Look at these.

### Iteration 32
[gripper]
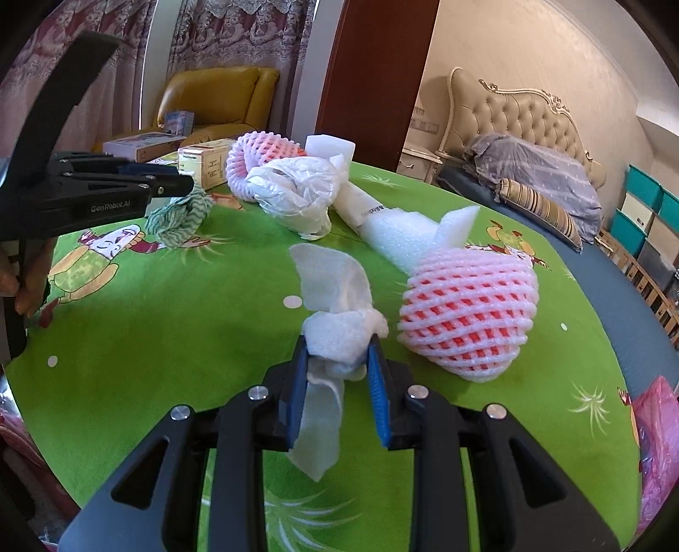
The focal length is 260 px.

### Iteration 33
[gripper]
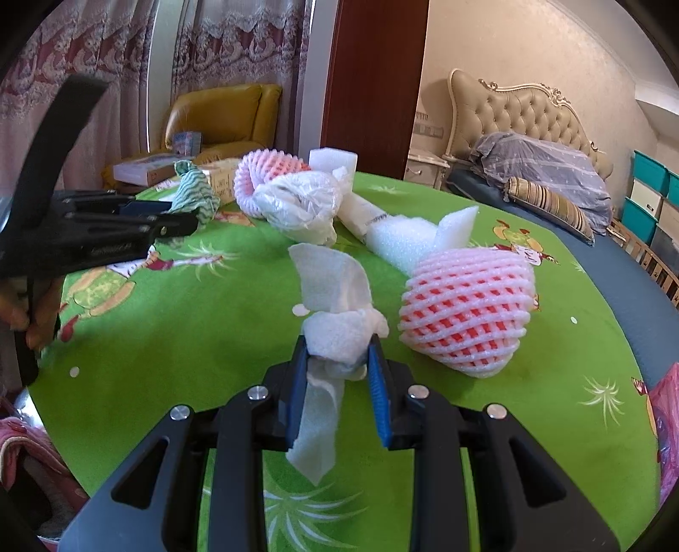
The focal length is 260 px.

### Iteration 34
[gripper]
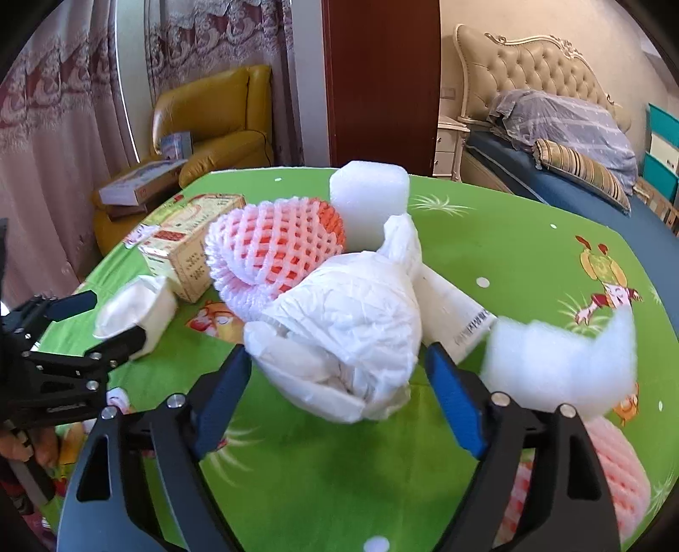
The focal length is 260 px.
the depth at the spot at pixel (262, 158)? 1.20 m
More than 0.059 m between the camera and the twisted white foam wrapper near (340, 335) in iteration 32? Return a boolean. true
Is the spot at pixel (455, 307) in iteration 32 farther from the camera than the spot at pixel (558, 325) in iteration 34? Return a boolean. false
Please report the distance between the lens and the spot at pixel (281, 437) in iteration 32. 0.06 m
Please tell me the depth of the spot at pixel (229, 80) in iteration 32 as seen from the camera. 1.14 m
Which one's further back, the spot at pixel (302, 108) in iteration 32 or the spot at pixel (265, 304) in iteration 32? the spot at pixel (302, 108) in iteration 32
